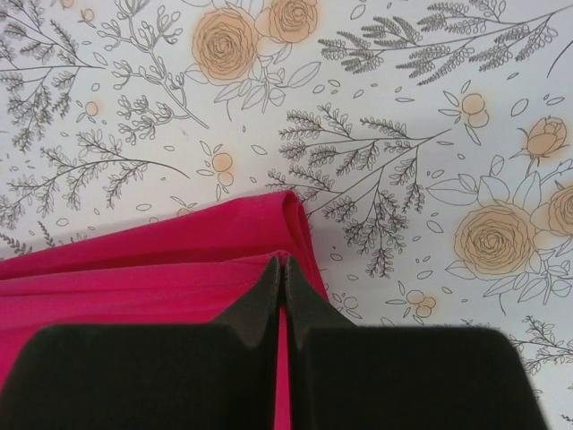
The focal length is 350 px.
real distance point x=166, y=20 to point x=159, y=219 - 11.8cm.
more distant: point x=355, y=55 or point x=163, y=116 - Point x=163, y=116.
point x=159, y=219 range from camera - 22.6cm.
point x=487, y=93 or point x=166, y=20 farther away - Point x=166, y=20.
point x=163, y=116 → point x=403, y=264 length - 16.6cm.
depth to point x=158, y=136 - 21.6cm.
